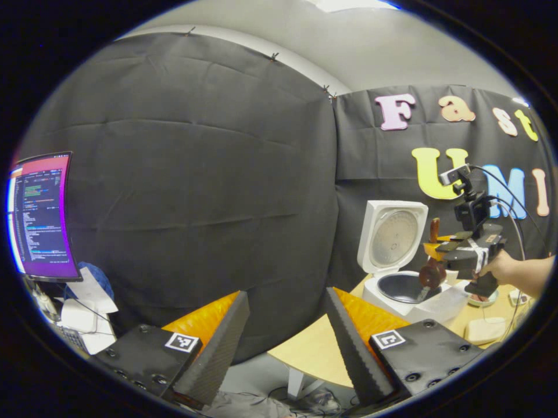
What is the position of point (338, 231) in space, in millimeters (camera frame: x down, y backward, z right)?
(186, -1269, 426)

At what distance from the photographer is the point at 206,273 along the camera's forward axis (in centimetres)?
67.9

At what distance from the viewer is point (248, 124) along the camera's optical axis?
2.558 ft

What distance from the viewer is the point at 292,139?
1010 millimetres

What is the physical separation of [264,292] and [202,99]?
1.103m

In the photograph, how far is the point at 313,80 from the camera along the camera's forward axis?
48.14 inches

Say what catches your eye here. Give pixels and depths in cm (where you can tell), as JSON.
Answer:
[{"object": "wooden table", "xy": [311, 354]}, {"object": "wooden spoon", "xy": [431, 271]}, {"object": "dark inner pot", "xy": [401, 287], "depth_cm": 51.3}, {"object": "white rice cooker", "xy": [436, 306]}, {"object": "lit monitor", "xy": [40, 215]}, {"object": "small white dish", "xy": [482, 330]}]

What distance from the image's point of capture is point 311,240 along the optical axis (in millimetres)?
1152

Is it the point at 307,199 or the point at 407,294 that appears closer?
the point at 407,294

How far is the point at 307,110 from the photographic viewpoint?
3.681 ft

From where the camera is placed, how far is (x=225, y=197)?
734 mm

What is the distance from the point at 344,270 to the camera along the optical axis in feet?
3.936

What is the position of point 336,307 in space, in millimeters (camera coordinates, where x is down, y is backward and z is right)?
(78, -108, 40)

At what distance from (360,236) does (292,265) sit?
0.503 meters

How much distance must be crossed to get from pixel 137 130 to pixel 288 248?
961 mm

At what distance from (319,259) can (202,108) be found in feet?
3.968

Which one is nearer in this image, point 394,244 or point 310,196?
point 394,244
